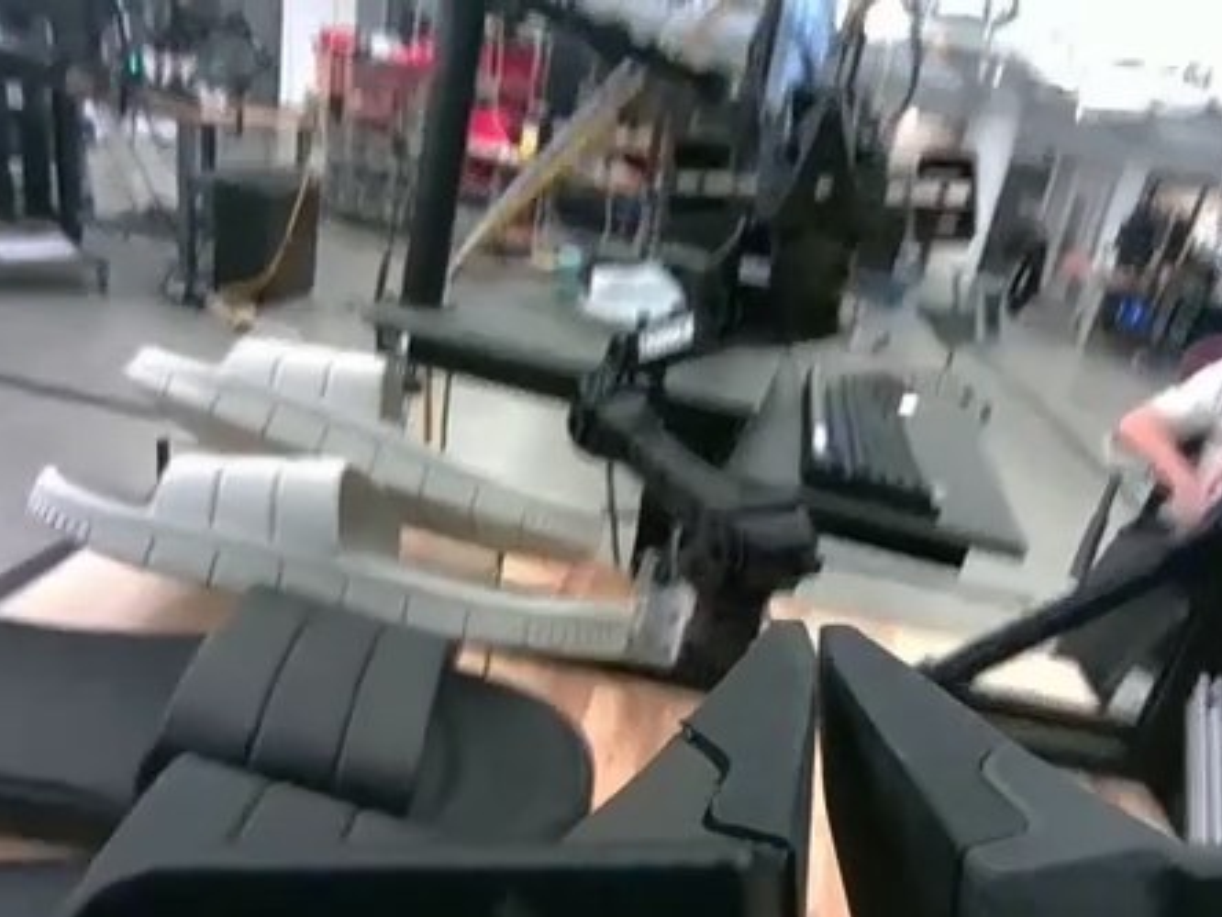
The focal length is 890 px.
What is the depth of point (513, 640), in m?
0.366
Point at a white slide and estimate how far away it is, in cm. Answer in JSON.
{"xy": [295, 397], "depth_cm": 42.0}
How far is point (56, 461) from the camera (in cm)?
253.5
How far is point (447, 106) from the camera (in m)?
0.950
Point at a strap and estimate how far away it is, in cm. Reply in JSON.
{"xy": [306, 692], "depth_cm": 29.9}
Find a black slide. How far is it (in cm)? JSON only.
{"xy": [20, 720], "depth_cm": 29.0}
